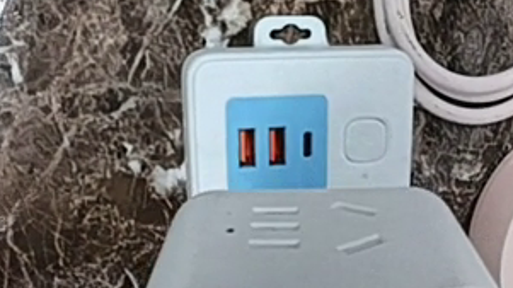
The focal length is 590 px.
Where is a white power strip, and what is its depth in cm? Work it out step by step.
Pixel: (297, 111)
Opposite edges: (185, 108), (413, 99)
Size in the image = √((413 − 185)² + (108 − 99)²) = 228 px
True size ≈ 7.8 cm
Depth = focal length × true size / size in the image = 590 × 7.8 / 228 = 20.2 cm
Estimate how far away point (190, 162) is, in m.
0.186
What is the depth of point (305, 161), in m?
0.195
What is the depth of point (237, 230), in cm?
9.4
